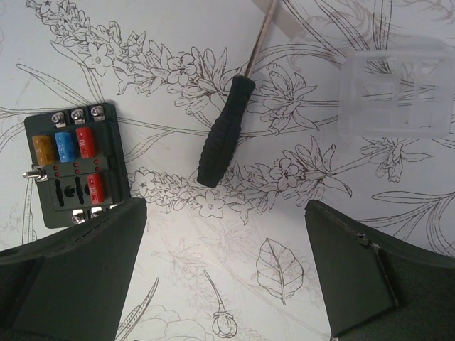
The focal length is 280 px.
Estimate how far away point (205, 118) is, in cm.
19.4
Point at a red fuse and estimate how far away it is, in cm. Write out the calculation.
Position in the image: (94, 180)
Endpoints: (93, 174), (98, 203)
Apparent span = √((98 − 93)² + (203 − 174)²) = 29 px
True span ≈ 1.9 cm
Depth = focal length × true span / apparent span = 280 × 1.9 / 29 = 18.3 cm
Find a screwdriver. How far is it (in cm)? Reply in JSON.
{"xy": [222, 141], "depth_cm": 17.7}
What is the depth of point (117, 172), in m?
0.19
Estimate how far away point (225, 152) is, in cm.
17.9
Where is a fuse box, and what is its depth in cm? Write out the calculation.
Position in the image: (78, 172)
Endpoints: (23, 175), (123, 158)
Apparent span = √((123 − 23)² + (175 − 158)²) = 101 px
True span ≈ 6.8 cm
Depth = focal length × true span / apparent span = 280 × 6.8 / 101 = 18.9 cm
